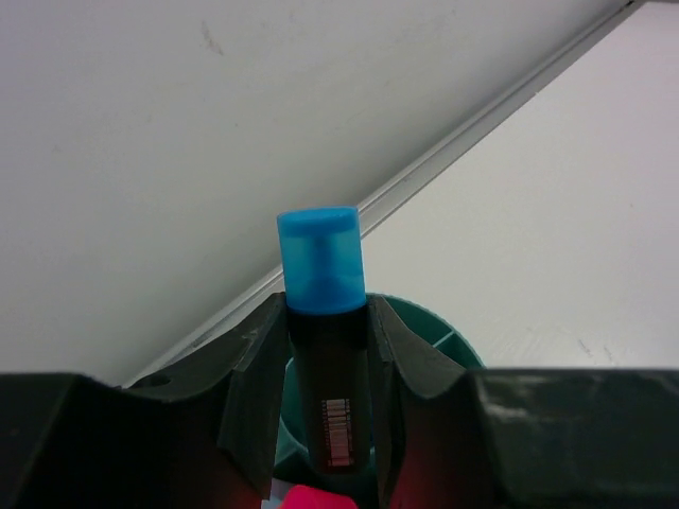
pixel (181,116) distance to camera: 32.3 cm
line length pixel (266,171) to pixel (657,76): 55.3 cm
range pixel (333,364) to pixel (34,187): 25.8 cm
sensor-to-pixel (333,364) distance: 13.6 cm
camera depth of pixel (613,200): 41.5 cm
